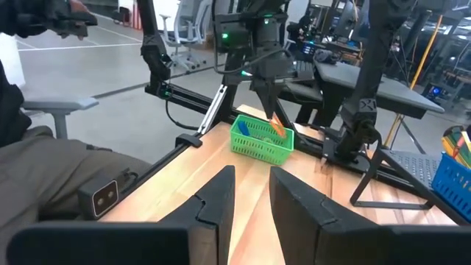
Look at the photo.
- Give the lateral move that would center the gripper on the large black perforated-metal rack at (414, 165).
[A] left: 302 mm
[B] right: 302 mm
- [B]
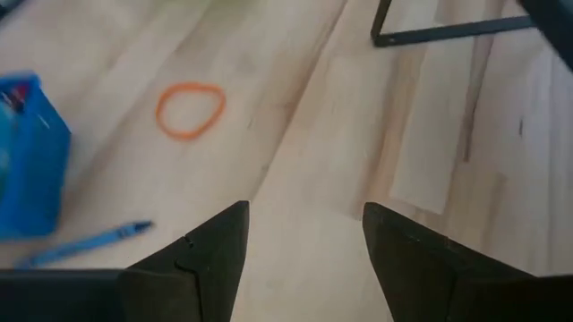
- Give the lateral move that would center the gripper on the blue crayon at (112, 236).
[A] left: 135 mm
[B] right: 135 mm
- [A]
